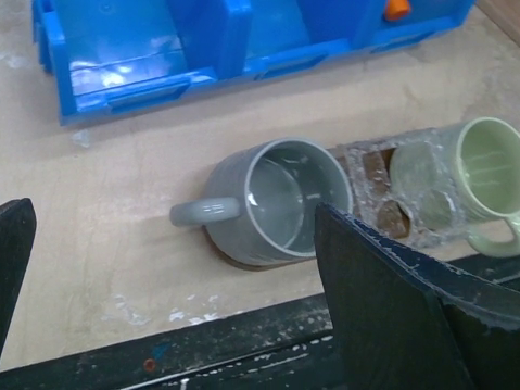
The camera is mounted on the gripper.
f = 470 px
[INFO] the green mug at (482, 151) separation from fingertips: 42.3 cm
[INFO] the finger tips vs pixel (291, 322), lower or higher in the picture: higher
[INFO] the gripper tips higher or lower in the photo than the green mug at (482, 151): lower
